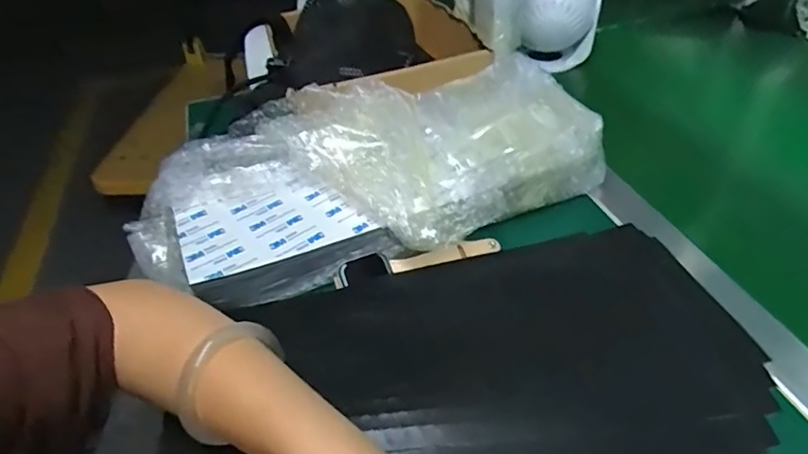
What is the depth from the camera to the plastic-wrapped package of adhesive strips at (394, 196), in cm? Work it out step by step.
Edges: (136, 264), (596, 112)
True size parallel to the image plane ≈ 39.9 cm
Size in the image = √((596 - 136)² + (264 - 112)²) = 484 px
Focal length ≈ 530 px
Distance from the camera = focal length · true size / size in the image = 530 · 39.9 / 484 = 43.7 cm
